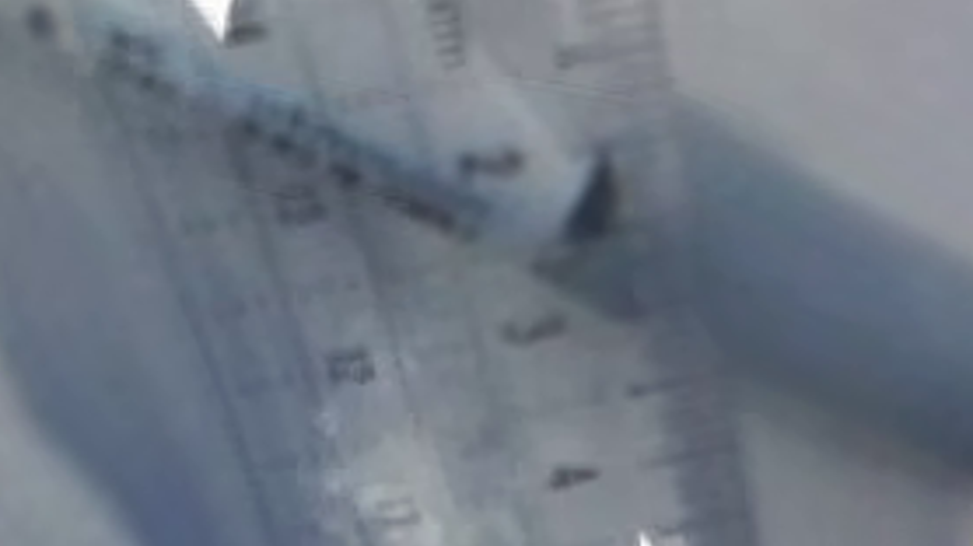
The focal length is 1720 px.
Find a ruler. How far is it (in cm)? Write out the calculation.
Pixel: (488, 460)
Edge pixels: (266, 525), (737, 437)
Size in the image = sqrt((737 - 266)^2 + (525 - 437)^2) = 479 px
Actual size ≈ 3.1 cm
Distance = focal length * actual size / size in the image = 1720 * 3.1 / 479 = 11.1 cm
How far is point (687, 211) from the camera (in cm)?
9.4
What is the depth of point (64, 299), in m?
0.101
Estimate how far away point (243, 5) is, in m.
0.086
